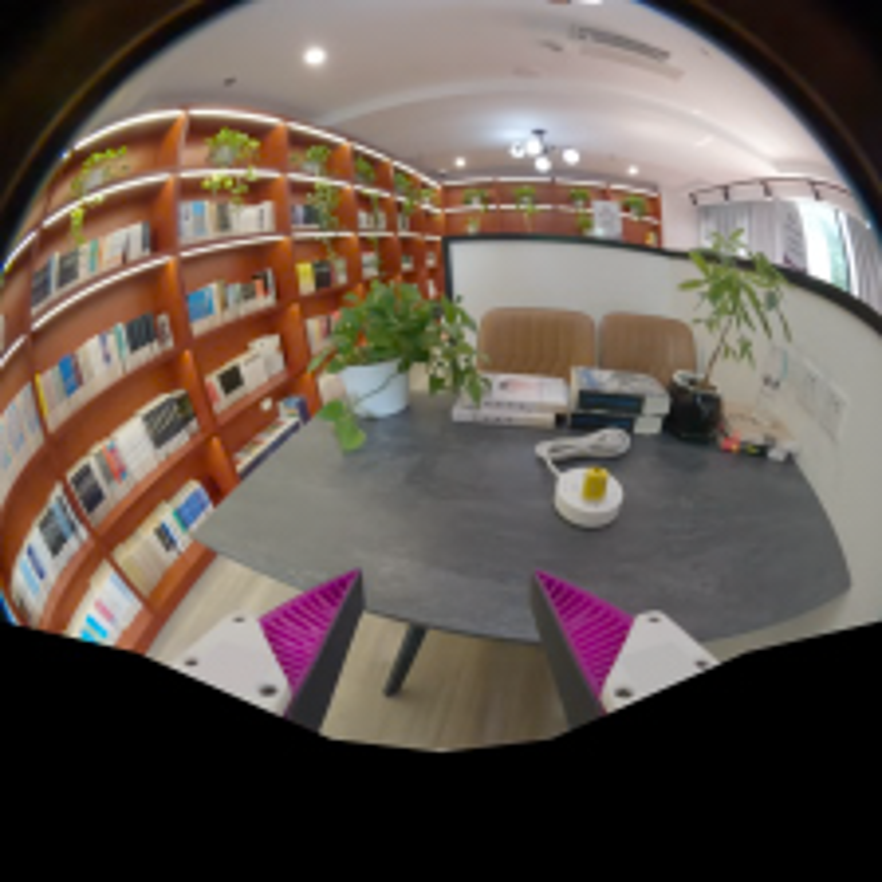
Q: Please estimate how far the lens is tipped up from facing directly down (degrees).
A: 59
